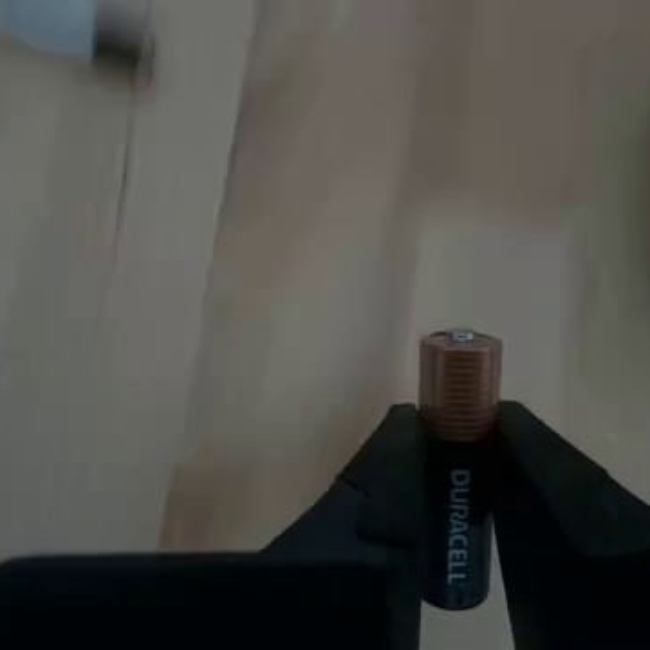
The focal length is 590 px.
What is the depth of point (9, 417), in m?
0.14
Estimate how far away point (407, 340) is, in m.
0.15
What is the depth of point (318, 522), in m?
0.07
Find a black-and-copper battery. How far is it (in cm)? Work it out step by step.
Location: (461, 363)
Edges: (451, 609), (462, 329)
Apparent size = √((462 - 451)² + (609 - 329)²) = 280 px
Actual size ≈ 4.4 cm
Depth = focal length · actual size / apparent size = 590 · 4.4 / 280 = 9.3 cm
